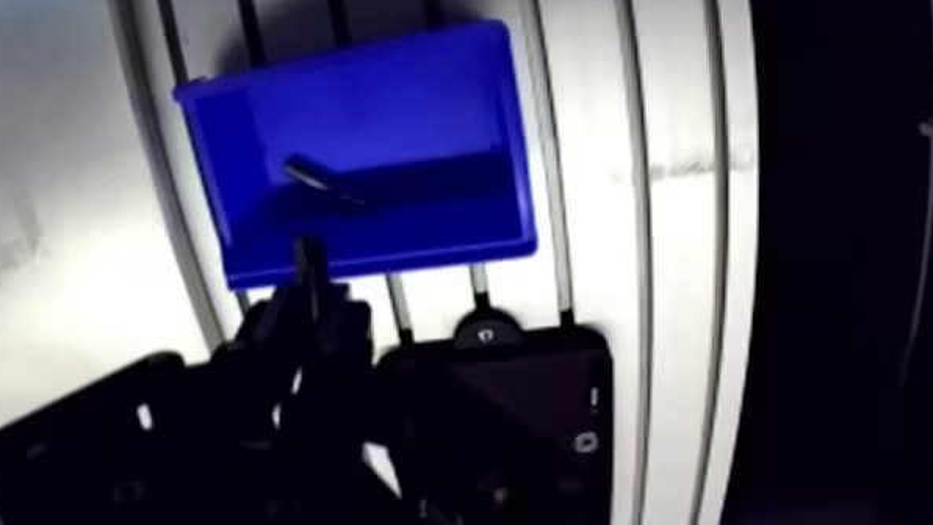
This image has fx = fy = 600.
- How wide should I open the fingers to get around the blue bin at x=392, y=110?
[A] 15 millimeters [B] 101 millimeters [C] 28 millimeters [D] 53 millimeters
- B
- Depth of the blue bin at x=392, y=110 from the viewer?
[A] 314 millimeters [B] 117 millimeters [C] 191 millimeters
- A
